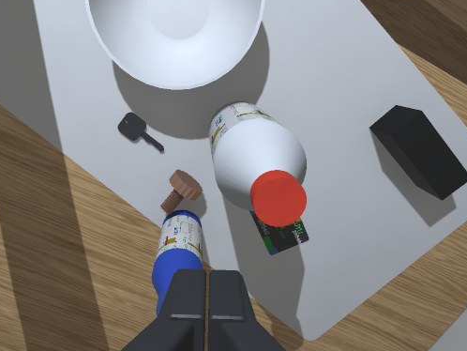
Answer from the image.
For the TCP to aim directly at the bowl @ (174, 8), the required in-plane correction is 3.7 cm left and 12.5 cm up.
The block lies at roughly 33.3 cm from the camera.
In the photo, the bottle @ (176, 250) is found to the left of the gripper.
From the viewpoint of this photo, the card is 41.0 cm away.
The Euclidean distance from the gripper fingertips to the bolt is 24.9 cm.
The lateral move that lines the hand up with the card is 8.9 cm right.
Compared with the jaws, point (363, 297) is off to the right.
